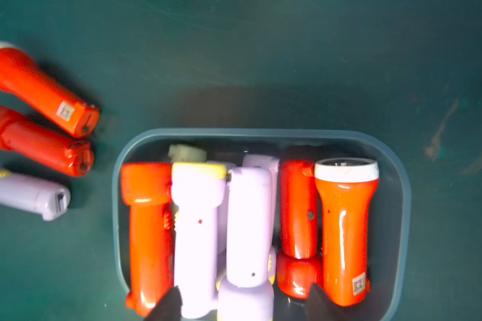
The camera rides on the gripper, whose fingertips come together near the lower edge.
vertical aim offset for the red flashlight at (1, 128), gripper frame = 0.032 meters up
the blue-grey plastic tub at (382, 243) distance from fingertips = 0.152 meters
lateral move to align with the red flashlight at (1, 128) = 0.256 meters left
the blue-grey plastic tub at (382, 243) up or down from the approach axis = down
